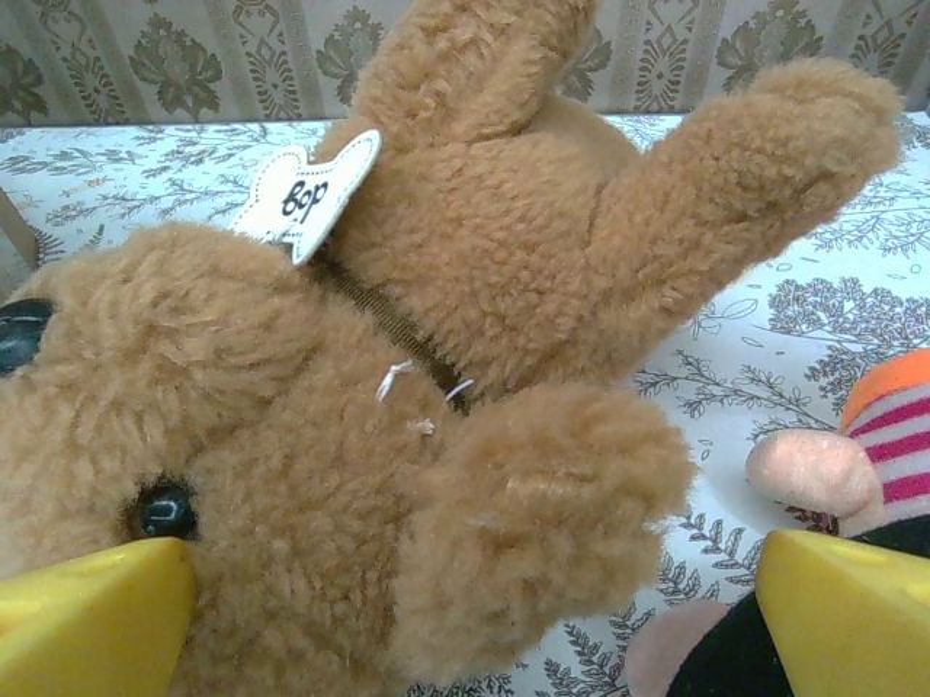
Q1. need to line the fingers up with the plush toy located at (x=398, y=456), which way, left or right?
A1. left

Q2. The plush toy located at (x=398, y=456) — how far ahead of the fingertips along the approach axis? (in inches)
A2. around 0.9 in

